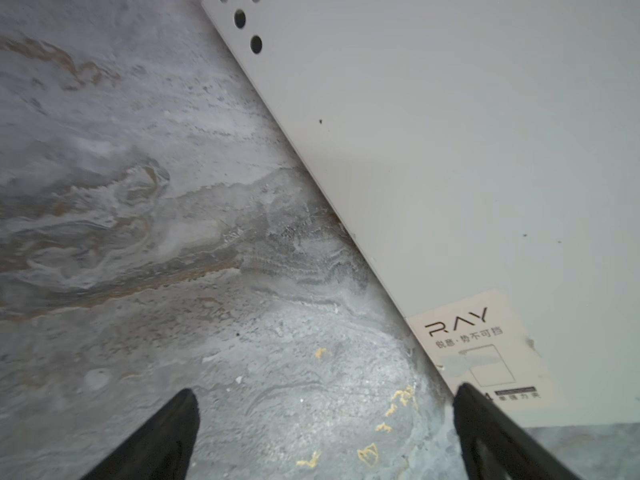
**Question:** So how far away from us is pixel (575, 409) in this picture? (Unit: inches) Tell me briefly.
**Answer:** The camera is separated from pixel (575, 409) by 5.2 in.

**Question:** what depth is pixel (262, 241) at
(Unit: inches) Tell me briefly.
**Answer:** The distance between the lens and pixel (262, 241) is 6.7 in.

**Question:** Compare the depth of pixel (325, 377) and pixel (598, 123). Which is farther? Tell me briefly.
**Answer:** Comparing how far pixel (325, 377) and pixel (598, 123) are from the camera, the farther is pixel (325, 377).

